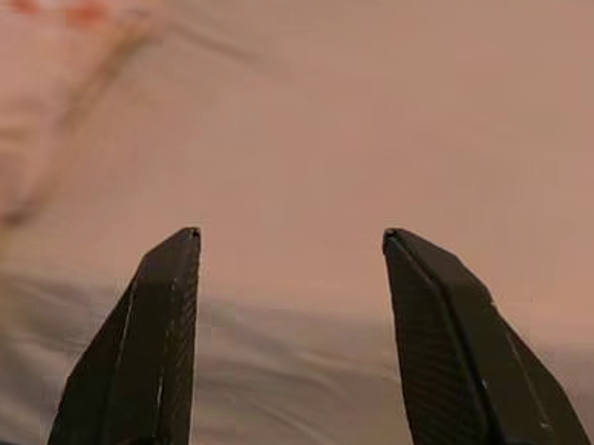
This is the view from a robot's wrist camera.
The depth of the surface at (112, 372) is 7.4 cm.
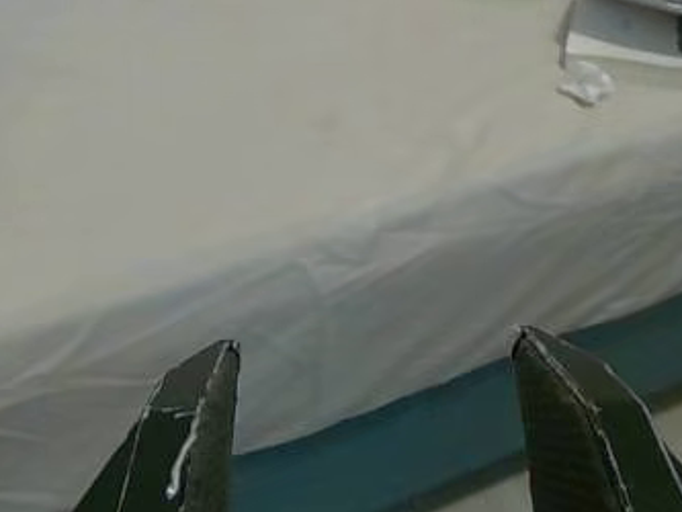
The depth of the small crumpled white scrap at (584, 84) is 66.0 cm.
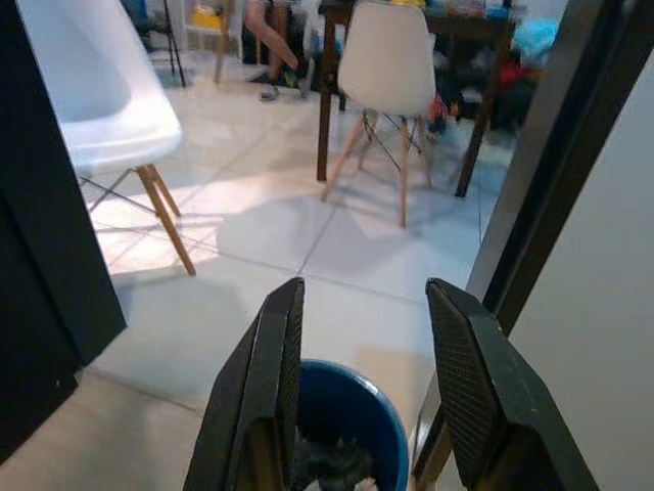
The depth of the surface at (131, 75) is 116.0 cm.
